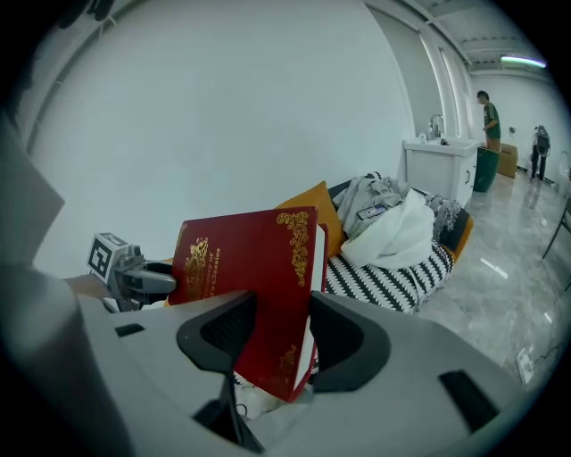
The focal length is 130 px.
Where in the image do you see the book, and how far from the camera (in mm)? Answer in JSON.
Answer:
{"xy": [259, 277], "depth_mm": 107}

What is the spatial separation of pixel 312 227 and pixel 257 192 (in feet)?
2.070

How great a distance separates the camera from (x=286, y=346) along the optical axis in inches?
3.43

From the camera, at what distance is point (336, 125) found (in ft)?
2.091

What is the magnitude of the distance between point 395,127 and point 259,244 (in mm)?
1319

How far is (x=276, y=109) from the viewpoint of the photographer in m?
0.539

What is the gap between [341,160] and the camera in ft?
2.389

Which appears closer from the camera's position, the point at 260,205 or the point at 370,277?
the point at 370,277

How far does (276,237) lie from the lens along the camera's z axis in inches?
4.30

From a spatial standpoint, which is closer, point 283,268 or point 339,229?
point 283,268

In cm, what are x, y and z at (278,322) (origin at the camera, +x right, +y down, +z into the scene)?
(-0.5, 7.7, 9.5)

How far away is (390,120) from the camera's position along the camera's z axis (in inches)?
27.03

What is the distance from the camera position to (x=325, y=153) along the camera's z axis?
69.2cm

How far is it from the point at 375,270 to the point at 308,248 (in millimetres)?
610

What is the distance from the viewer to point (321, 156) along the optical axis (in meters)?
0.693

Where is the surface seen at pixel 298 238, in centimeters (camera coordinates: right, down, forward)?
(1.0, 0.9, 10.2)

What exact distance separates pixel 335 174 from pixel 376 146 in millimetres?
406

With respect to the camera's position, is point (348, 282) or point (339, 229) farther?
point (339, 229)
